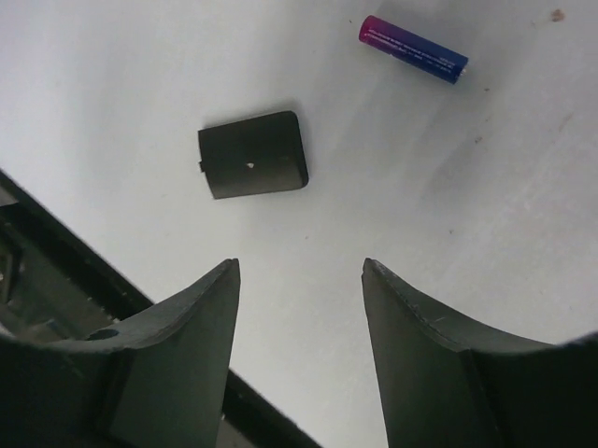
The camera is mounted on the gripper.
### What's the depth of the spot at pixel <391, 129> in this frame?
0.158 metres.

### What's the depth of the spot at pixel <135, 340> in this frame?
0.071 metres.

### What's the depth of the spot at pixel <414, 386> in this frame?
0.082 metres.

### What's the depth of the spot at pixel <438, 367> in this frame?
0.067 metres.

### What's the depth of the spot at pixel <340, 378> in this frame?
0.210 metres.

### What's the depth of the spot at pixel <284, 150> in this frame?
0.174 metres.

